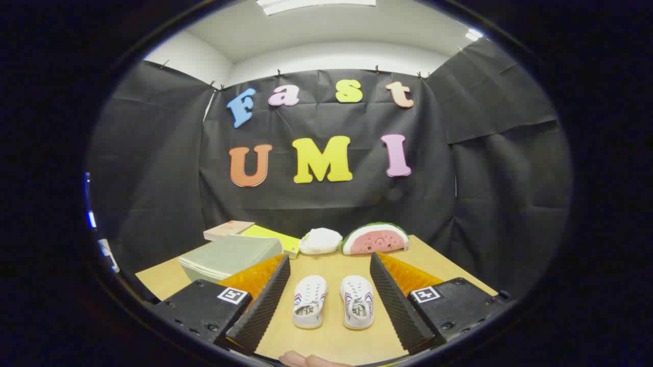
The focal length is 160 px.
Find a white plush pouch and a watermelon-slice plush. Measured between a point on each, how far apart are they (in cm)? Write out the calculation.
White plush pouch: pixel (320, 241), depth ≈ 61.4 cm
Watermelon-slice plush: pixel (376, 238), depth ≈ 59.7 cm
Difference in the image plane ≈ 21.8 cm
Depth difference = 61.4 - 59.7 = 1.7 cm
Distance = √(difference in the image plane² + depth difference²) = √(21.8² + 1.7²) = 21.9 cm
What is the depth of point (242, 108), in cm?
91.9
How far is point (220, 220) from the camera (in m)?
0.918
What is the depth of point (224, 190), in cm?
91.8
